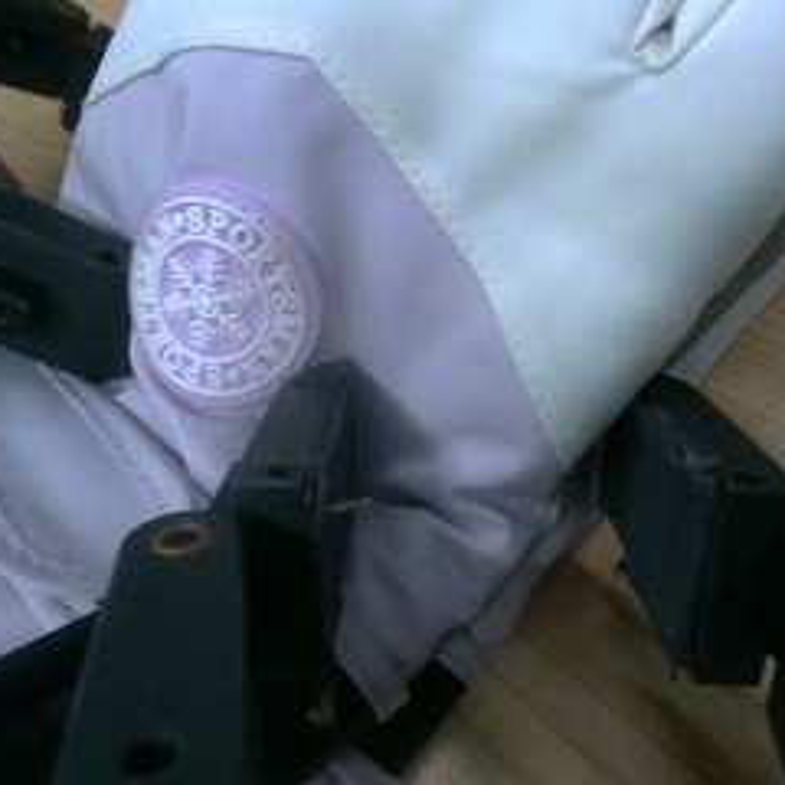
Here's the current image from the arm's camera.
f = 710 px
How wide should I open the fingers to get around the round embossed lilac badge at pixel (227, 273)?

~2.6 cm.

